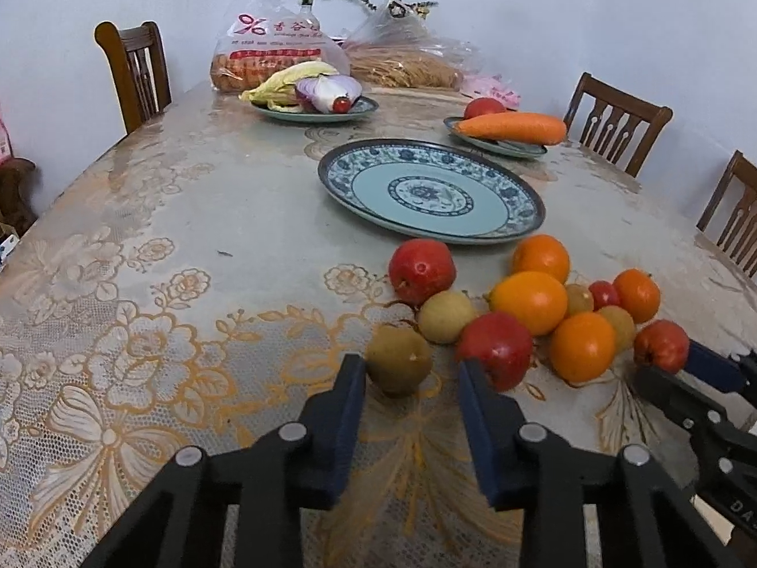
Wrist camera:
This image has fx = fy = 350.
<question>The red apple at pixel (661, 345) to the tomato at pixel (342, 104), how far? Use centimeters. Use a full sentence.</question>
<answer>The distance from the red apple at pixel (661, 345) to the tomato at pixel (342, 104) is 38.4 centimeters.</answer>
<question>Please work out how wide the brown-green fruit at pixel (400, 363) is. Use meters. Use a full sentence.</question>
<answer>The breadth of the brown-green fruit at pixel (400, 363) is about 0.024 meters.</answer>
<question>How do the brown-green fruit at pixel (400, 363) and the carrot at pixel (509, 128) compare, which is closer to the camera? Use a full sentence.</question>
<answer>Between the brown-green fruit at pixel (400, 363) and the carrot at pixel (509, 128), the one closer to the camera is the brown-green fruit.</answer>
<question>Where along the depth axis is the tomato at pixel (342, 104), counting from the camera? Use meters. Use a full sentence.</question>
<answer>The z-distance from the camera to the tomato at pixel (342, 104) is 0.368 meters.</answer>
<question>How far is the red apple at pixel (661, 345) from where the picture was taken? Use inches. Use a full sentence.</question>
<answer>The camera is separated from the red apple at pixel (661, 345) by 5.3 inches.</answer>
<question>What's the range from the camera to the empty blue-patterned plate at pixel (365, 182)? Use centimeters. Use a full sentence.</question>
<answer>In camera coordinates, the empty blue-patterned plate at pixel (365, 182) has a depth of 26.2 centimeters.</answer>
